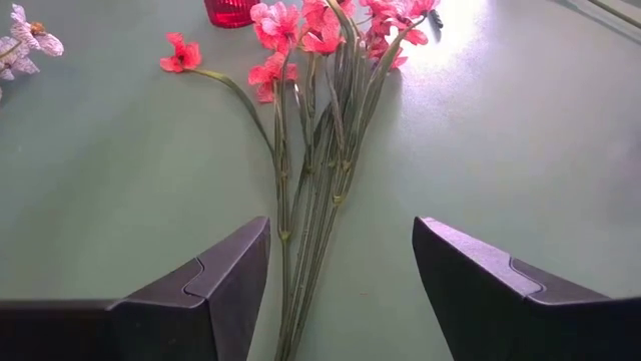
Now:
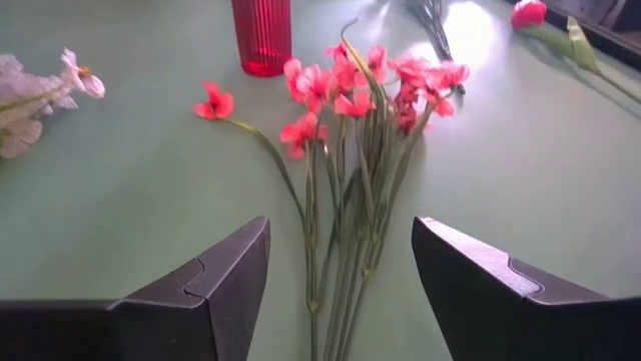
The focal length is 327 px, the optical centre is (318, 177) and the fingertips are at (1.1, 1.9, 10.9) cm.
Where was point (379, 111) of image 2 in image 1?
[349, 46]
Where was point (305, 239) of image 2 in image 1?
[276, 174]
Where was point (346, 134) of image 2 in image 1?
[315, 72]
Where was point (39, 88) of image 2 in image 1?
out of view
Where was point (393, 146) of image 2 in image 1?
[363, 79]
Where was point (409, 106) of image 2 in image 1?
[381, 40]
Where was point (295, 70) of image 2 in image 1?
[262, 13]
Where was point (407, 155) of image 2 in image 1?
[378, 86]
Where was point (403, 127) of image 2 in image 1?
[374, 61]
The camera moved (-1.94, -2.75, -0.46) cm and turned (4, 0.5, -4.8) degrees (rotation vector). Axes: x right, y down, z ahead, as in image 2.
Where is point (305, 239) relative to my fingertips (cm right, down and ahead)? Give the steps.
Same point in image 1: (276, 174)
Lens distortion: small
Corrected for the turn = (276, 174) rotated by (-4, -0.5, 4.8) degrees = (272, 193)
Shift in y = 193 - 239 = -46 px
Pixels from centre = 193 - 177 = 16 px
Depth = (focal length * move down - pixels from centre * move ahead) / shift = (327 * (-2.75) - 16 * (-0.46)) / (-46) = (-899.25 - (-7.36)) / (-46) = -891.89 / (-46) = 19.4 cm
Right of the camera = (x - centre x) * depth / focal length = (305 - 318) * 19.4 / 327 = -0.8 cm
Down from the camera = (y - centre y) * depth / focal length = (239 - 177) * 19.4 / 327 = 3.7 cm
Offset = (right, down, depth) - fingertips = (-0.8, 3.7, 19.4) - (1.1, 1.9, 10.9) = (-1.9, 1.8, 8.5) cm
Between the fingers? no
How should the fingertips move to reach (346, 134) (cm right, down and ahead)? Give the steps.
Same point in image 1: (315, 72)
Lens distortion: small
Corrected for the turn = (315, 72) rotated by (-4, -0.5, 4.8) degrees = (320, 97)
Shift in y = 97 - 134 = -37 px
Pixels from centre = 97 - 177 = -80 px
Depth = (focal length * move down - pixels from centre * move ahead) / shift = (327 * (-2.75) - (-80) * (-0.46)) / (-37) = (-899.25 - 36.8) / (-37) = -936.05 / (-37) = 25.3 cm
Right of the camera = (x - centre x) * depth / focal length = (346 - 318) * 25.3 / 327 = 2.2 cm
Down from the camera = (y - centre y) * depth / focal length = (134 - 177) * 25.3 / 327 = -3.3 cm
Offset = (right, down, depth) - fingertips = (2.2, -3.3, 25.3) - (1.1, 1.9, 10.9) = (1.1, -5.2, 14.4) cm
Between the fingers? no
